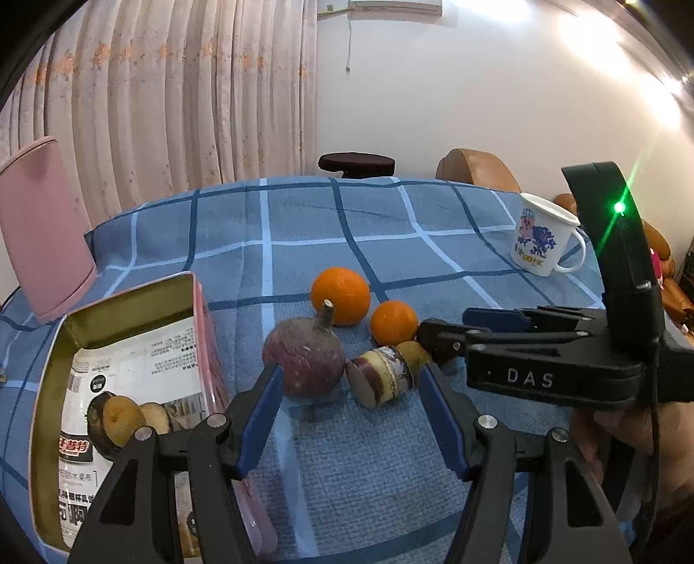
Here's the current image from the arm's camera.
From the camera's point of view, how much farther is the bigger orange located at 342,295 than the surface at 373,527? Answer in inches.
About 3.8 in

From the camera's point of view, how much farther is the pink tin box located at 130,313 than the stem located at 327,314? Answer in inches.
About 1.0 in

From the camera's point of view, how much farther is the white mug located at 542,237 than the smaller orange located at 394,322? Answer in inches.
About 3.6 in

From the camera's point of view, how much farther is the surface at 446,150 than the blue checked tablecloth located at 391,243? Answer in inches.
About 68.6 in

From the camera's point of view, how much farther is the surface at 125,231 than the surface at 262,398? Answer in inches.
About 7.7 in

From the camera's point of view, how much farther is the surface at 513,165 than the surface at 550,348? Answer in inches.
About 73.4 in

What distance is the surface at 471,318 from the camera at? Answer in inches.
About 7.8 in

